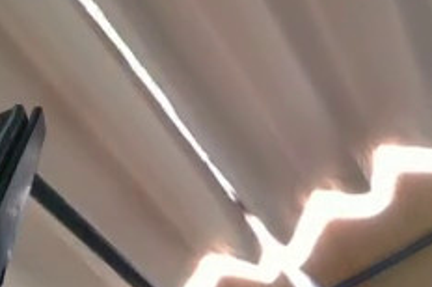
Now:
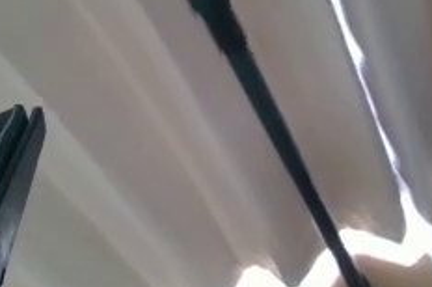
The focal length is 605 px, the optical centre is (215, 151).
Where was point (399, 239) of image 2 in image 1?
[254, 257]
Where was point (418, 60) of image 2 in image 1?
[219, 101]
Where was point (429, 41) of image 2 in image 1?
[224, 84]
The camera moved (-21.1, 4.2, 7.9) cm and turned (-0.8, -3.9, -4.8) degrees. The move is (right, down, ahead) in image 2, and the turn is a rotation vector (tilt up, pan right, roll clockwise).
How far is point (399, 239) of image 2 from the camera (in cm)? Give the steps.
Same point in image 1: (254, 257)
Lens distortion: small
With the camera's turn undone = (254, 257) rotated by (0.8, 3.9, 4.8) degrees = (287, 254)
Parallax in x = 287 - 399 = -112 px
Pixels from centre = 287 - 215 = 72 px
Depth = (focal length * move right - pixels from centre * move ahead) / parallax = (605 * (-21.1) - 72 * 7.9) / (-112) = (-12765.5 - 568.8) / (-112) = -13334.3 / (-112) = 119.1 cm
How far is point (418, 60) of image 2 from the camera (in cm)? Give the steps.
Same point in image 1: (219, 101)
Lens distortion: small
With the camera's turn undone = (219, 101) rotated by (0.8, 3.9, 4.8) degrees = (265, 95)
Parallax in x = 265 - 418 = -153 px
Pixels from centre = 265 - 215 = 50 px
Depth = (focal length * move right - pixels from centre * move ahead) / parallax = (605 * (-21.1) - 50 * 7.9) / (-153) = (-12765.5 - 395) / (-153) = -13160.5 / (-153) = 86.0 cm
